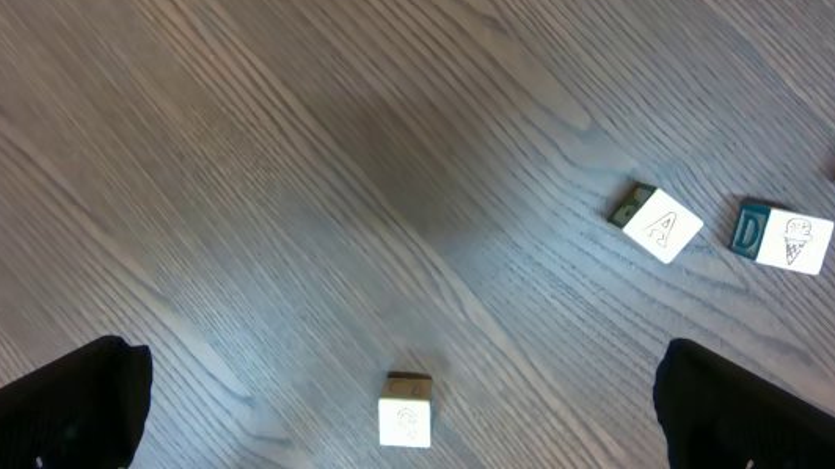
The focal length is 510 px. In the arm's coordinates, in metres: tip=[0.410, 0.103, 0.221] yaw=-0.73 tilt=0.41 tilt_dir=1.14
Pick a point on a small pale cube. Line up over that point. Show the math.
Small pale cube: pixel (404, 403)
Spot straight below the gripper: (427, 218)
Offset right in the image ≈ -0.012 m
Offset up in the image ≈ -0.108 m
Image right, in the arm's axes = (cos(yaw), sin(yaw)) = (cos(-0.73), sin(-0.73)) = (0.745, -0.667)
Image up, in the arm's axes = (-sin(yaw), cos(yaw)) = (0.667, 0.745)
Move = offset right × image right + offset up × image up = -0.012 × (0.745, -0.667) + (-0.108) × (0.667, 0.745) = (-0.081, -0.072) m
Target = tip + move = (0.410, 0.103) + (-0.081, -0.072) = (0.329, 0.031) m
Length of the move = √((-0.081)² + (-0.072)²) = 0.108 m
Lined up already (within 0.02 m)? 0.108 ≥ 0.02, so no
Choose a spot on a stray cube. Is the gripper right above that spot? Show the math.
Stray cube: pixel (655, 220)
Spot straight below the gripper: (427, 218)
Offset right in the image ≈ 0.122 m
Offset up in the image ≈ 0.006 m
Image right, in the arm's axes = (cos(yaw), sin(yaw)) = (cos(-0.73), sin(-0.73)) = (0.745, -0.667)
Image up, in the arm's axes = (-sin(yaw), cos(yaw)) = (0.667, 0.745)
Move = offset right × image right + offset up × image up = 0.122 × (0.745, -0.667) + 0.006 × (0.667, 0.745) = (0.095, -0.077) m
Target = tip + move = (0.410, 0.103) + (0.095, -0.077) = (0.505, 0.026) m
Length of the move = √(0.095² + (-0.077)²) = 0.122 m
Lined up (within 0.02 m)? 0.122 ≥ 0.02, so no
